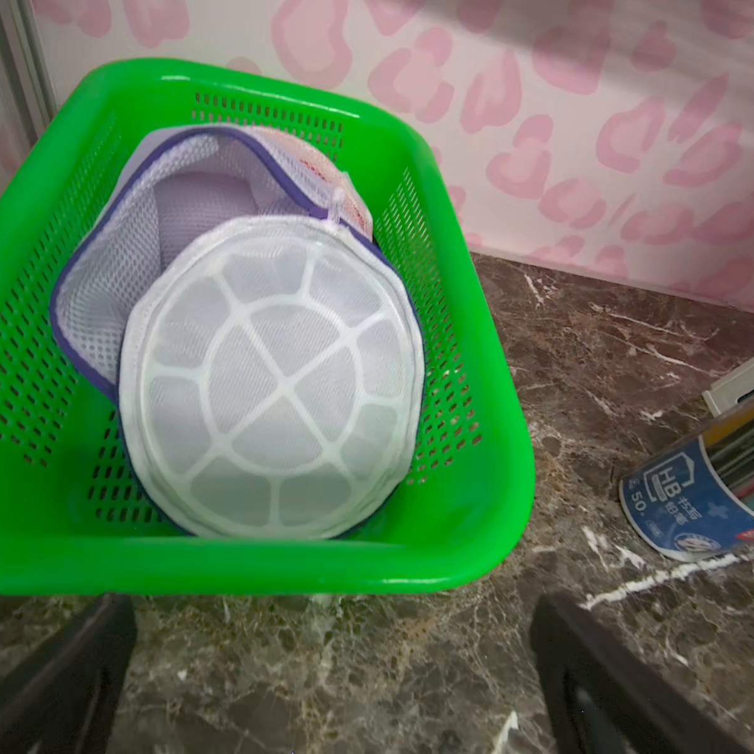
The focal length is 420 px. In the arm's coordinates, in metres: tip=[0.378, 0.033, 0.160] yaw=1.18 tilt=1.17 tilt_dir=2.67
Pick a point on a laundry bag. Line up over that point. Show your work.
Laundry bag: pixel (272, 385)
Where the gripper would land: (272, 687)
Gap right in the image ≈ -0.017 m
Gap up in the image ≈ 0.124 m
Image right, in the arm's axes = (cos(yaw), sin(yaw)) = (cos(1.18), sin(1.18)) = (0.381, 0.925)
Image up, in the arm's axes = (-sin(yaw), cos(yaw)) = (-0.925, 0.381)
Move = gap right × image right + gap up × image up = -0.017 × (0.381, 0.925) + 0.124 × (-0.925, 0.381) = (-0.121, 0.032) m
Target = tip + move = (0.378, 0.033) + (-0.121, 0.032) = (0.257, 0.065) m
Distance to move = √((-0.121)² + 0.032²) = 0.125 m
Already lined up (within 0.02 m)? 0.125 ≥ 0.02, so no
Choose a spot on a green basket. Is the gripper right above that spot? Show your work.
Green basket: pixel (200, 568)
Where the gripper would land: (272, 687)
Gap right in the image ≈ -0.036 m
Gap up in the image ≈ 0.023 m
Image right, in the arm's axes = (cos(yaw), sin(yaw)) = (cos(1.18), sin(1.18)) = (0.381, 0.925)
Image up, in the arm's axes = (-sin(yaw), cos(yaw)) = (-0.925, 0.381)
Move = gap right × image right + gap up × image up = -0.036 × (0.381, 0.925) + 0.023 × (-0.925, 0.381) = (-0.035, -0.025) m
Target = tip + move = (0.378, 0.033) + (-0.035, -0.025) = (0.343, 0.008) m
Distance to move = √((-0.035)² + (-0.025)²) = 0.043 m
Lined up (within 0.02 m)? 0.043 ≥ 0.02, so no
